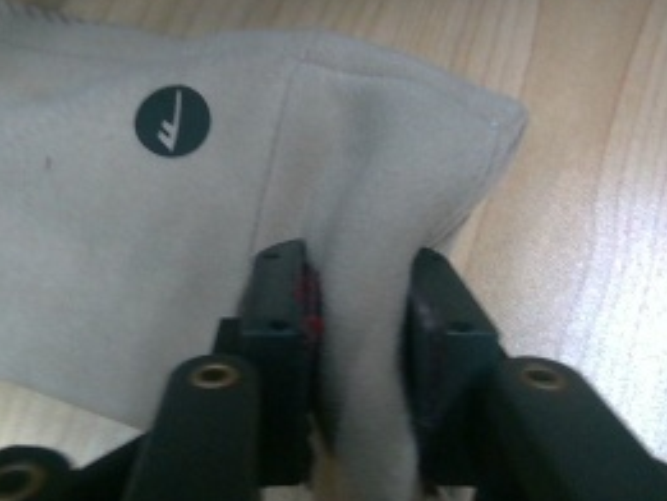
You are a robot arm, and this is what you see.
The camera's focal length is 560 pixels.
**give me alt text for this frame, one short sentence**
A black gripper pinches a fold of grey fabric above a wood-grain surface.

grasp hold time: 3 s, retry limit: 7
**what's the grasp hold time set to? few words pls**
3 s

**camera distance: the point at column 366, row 221 less than the spot at column 108, row 37?**
yes

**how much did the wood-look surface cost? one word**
Unknown

**Does the spot at column 70, row 443 fall at a range of less than 6 centimeters from the camera?**
no

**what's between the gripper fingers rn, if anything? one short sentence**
The fingers have a fold of soft grey fabric between them.

**Figure out whether the spot at column 451, row 433 or the spot at column 660, row 16 is nearer the camera.**
spot at column 451, row 433

**Camera-to-round dark logo at column 172, row 121 range? In centimeters, please. Leave out the unit.**
11.5

